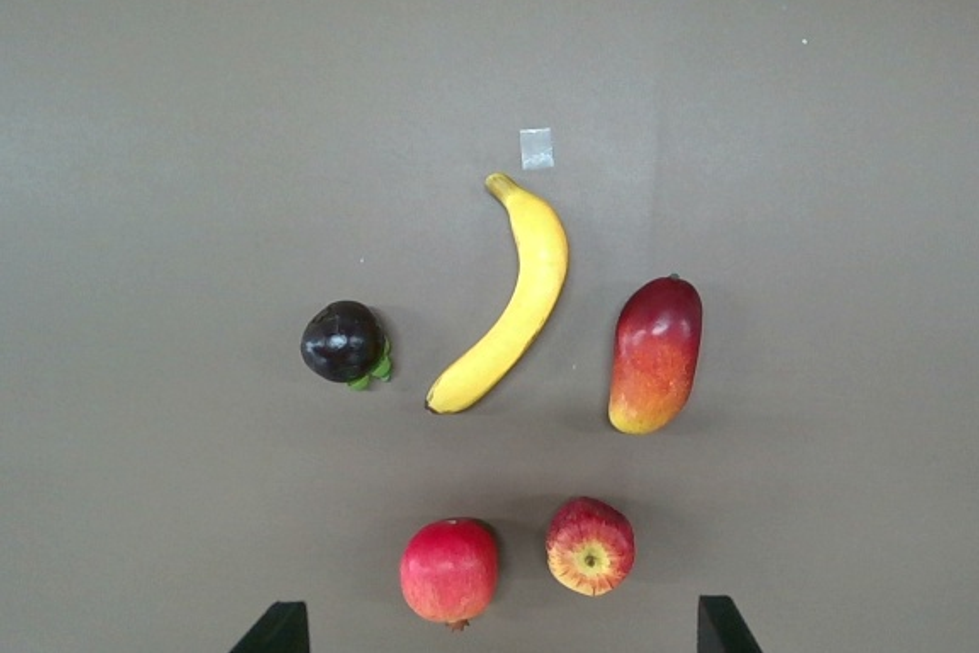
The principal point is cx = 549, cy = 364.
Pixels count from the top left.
Q: To reach the banana, what x, y, z offset in inches should be added to the fingertip position? Axes are the camera's: x right, y forward, z up.
A: (-1.5, 13.2, 2.4)
Q: What is the vector from the point where the gripper's fingertips close together to the apple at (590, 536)? Camera axes: x right, y forward, z up. Unit: inches.
A: (1.6, 12.8, -2.6)
